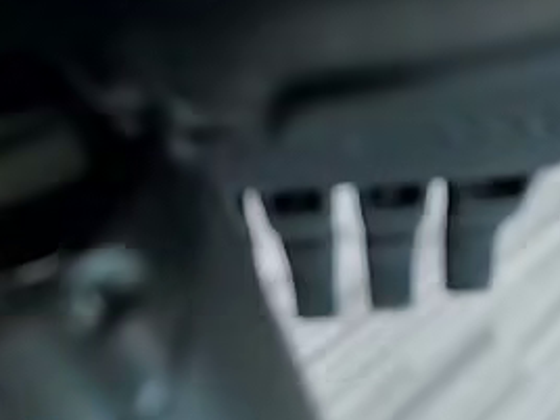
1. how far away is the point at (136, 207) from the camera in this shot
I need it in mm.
68mm.
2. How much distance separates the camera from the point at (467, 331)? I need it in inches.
29.9in.
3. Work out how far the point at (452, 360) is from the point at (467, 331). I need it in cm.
4.4cm.
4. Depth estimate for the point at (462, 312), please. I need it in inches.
30.2in.
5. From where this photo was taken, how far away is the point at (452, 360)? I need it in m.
0.741m.
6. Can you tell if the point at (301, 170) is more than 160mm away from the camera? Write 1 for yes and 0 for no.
0
